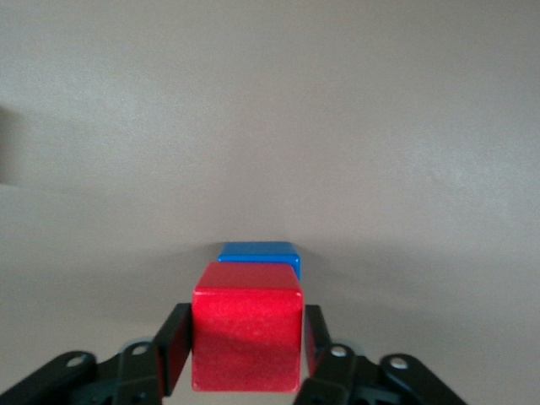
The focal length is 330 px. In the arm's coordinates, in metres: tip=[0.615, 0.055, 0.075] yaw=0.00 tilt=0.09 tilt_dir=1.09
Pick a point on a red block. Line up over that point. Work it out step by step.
Red block: pixel (248, 304)
Going straight down, the gripper lands at: (250, 322)
Error right in the image ≈ -0.001 m
Error up in the image ≈ 0.016 m
Image right, in the arm's axes = (cos(yaw), sin(yaw)) = (cos(0.00), sin(0.00)) = (1.000, 0.000)
Image up, in the arm's axes = (-sin(yaw), cos(yaw)) = (0.000, 1.000)
Move = error right × image right + error up × image up = -0.001 × (1.000, 0.000) + 0.016 × (0.000, 1.000) = (-0.001, 0.016) m
Target = tip + move = (0.615, 0.055) + (-0.001, 0.016) = (0.614, 0.071) m
Distance to move = √((-0.001)² + 0.016²) = 0.016 m
Lined up to begin with (within 0.02 m)? 0.016 < 0.02, so yes
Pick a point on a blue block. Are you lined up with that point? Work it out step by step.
Blue block: pixel (259, 252)
Going straight down, the gripper lands at: (250, 322)
Error right in the image ≈ 0.005 m
Error up in the image ≈ 0.027 m
Image right, in the arm's axes = (cos(yaw), sin(yaw)) = (cos(0.00), sin(0.00)) = (1.000, 0.000)
Image up, in the arm's axes = (-sin(yaw), cos(yaw)) = (0.000, 1.000)
Move = error right × image right + error up × image up = 0.005 × (1.000, 0.000) + 0.027 × (0.000, 1.000) = (0.005, 0.027) m
Target = tip + move = (0.615, 0.055) + (0.005, 0.027) = (0.620, 0.082) m
Distance to move = √(0.005² + 0.027²) = 0.027 m
Lined up (within 0.02 m)? 0.027 ≥ 0.02, so no
